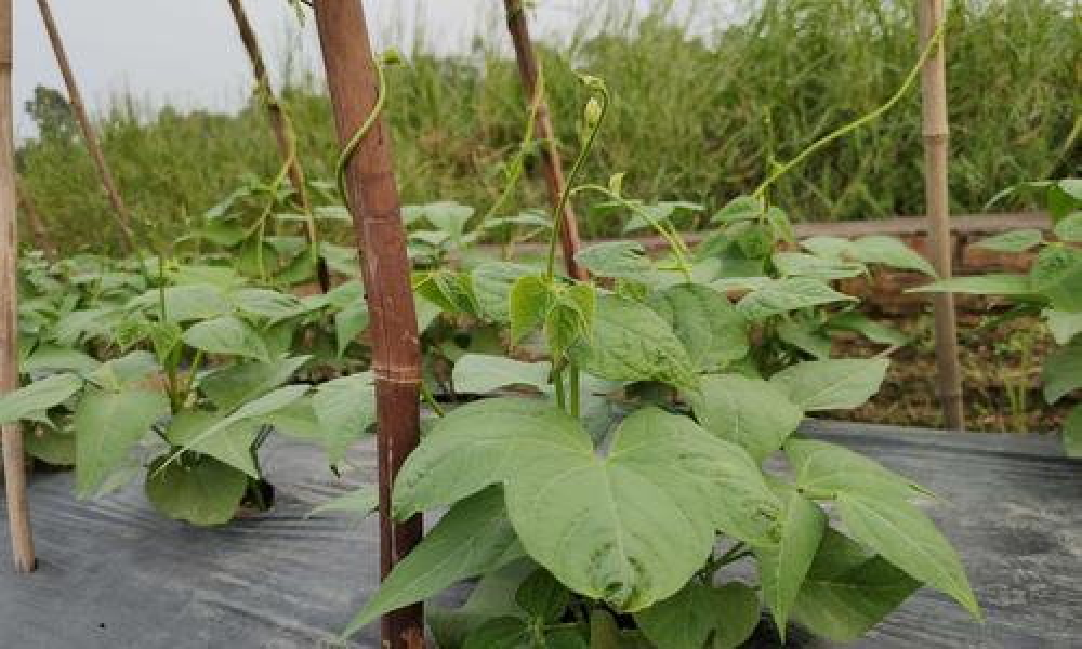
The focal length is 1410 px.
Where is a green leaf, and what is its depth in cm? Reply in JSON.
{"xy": [594, 494], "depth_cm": 62.7}
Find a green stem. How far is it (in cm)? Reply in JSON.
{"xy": [572, 180], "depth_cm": 67.0}
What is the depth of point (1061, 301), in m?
0.914
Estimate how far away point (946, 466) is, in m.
0.969
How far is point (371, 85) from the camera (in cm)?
67.9
